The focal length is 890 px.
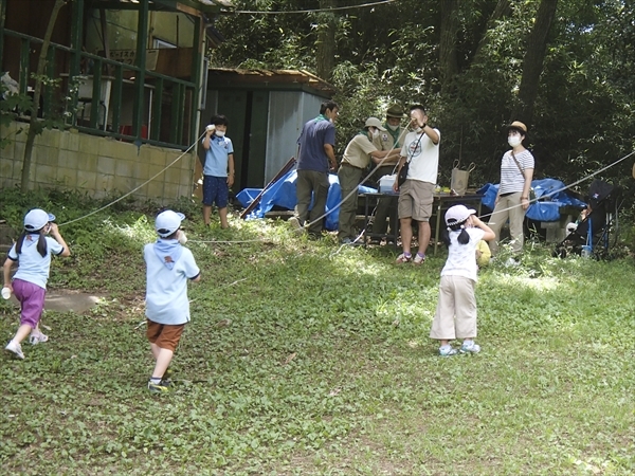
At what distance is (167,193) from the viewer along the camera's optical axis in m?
14.3

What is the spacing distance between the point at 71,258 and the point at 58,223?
67cm

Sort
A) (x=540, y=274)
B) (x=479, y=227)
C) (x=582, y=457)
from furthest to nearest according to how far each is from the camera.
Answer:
1. (x=540, y=274)
2. (x=479, y=227)
3. (x=582, y=457)

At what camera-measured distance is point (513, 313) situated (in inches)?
338

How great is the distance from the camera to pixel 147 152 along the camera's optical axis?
45.4ft

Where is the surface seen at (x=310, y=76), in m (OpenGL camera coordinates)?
(-0.13, 3.06, -16.86)

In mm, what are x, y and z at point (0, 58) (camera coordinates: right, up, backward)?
(-3951, 2236, -11078)

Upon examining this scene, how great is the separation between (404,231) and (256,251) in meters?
1.98

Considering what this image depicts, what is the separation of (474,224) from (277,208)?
704 centimetres

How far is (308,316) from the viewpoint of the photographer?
8570 millimetres

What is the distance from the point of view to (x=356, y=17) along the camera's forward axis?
21688 millimetres

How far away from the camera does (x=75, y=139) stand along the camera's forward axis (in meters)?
12.5

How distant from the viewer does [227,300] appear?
9.20 m

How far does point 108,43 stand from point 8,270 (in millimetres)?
8250

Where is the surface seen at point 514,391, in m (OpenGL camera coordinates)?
(1.38, -1.08, -6.23)

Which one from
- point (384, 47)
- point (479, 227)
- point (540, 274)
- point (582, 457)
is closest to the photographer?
point (582, 457)

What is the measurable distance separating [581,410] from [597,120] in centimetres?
1339

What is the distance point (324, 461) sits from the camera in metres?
5.01

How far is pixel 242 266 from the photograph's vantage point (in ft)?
35.4

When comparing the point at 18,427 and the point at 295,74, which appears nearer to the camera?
the point at 18,427

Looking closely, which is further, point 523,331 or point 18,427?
point 523,331

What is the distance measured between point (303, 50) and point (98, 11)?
8.03 meters

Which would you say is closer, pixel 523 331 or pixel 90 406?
pixel 90 406
